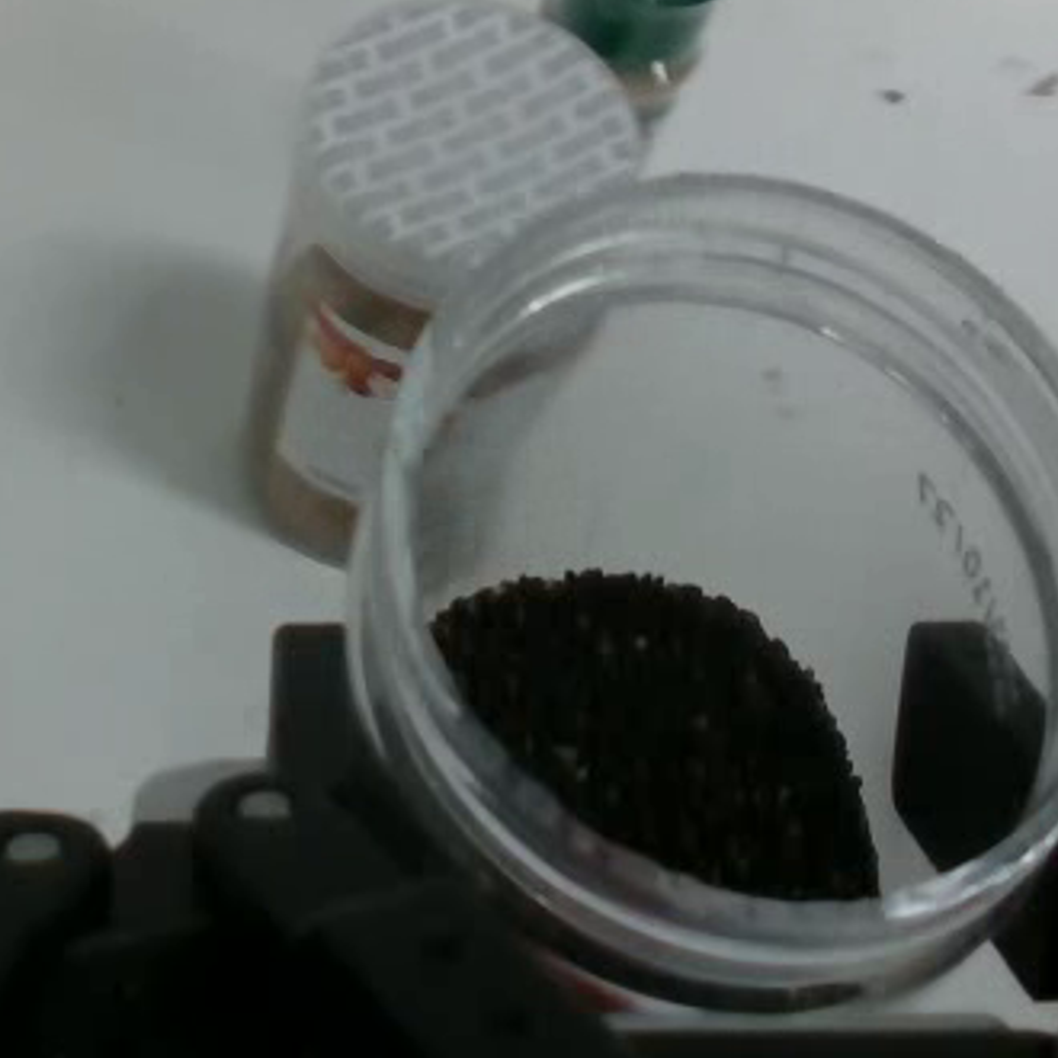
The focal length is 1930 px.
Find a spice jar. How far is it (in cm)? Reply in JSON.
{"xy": [460, 117], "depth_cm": 35.3}
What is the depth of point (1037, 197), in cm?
52.0
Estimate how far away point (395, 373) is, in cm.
36.6
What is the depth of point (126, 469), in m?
0.443
